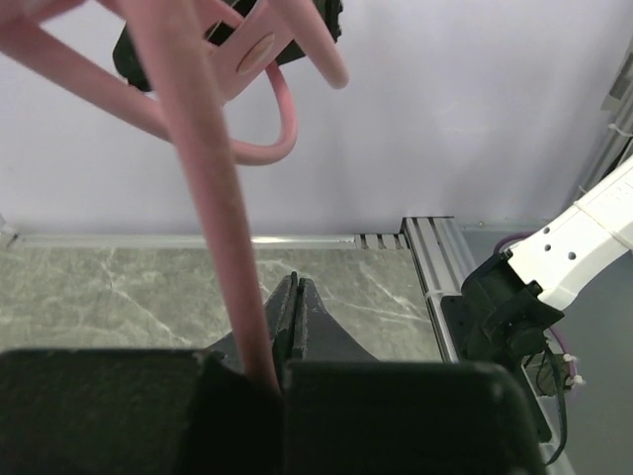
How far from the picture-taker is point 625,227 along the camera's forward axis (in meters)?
0.313

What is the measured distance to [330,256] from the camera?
0.621 meters

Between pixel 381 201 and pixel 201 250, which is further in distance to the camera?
pixel 381 201

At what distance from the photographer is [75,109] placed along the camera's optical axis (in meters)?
0.556

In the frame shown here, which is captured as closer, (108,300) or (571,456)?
(571,456)

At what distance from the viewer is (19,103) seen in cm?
54.9

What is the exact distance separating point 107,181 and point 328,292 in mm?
407

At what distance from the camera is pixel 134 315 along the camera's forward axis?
525 millimetres

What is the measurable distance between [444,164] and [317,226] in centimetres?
23.9

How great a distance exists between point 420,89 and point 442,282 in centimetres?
28.4

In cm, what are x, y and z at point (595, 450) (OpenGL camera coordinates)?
(29.3, -22.0, -40.0)

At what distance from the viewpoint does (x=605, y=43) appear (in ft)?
1.713

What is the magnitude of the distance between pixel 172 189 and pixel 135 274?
0.155 metres

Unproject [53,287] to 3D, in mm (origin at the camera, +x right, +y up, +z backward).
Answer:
(-382, -69, -560)

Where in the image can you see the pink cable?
(223, 247)

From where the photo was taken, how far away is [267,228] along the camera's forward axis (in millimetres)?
699

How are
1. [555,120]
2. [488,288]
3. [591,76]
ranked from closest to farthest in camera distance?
[488,288] → [591,76] → [555,120]

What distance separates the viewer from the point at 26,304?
21.06 inches
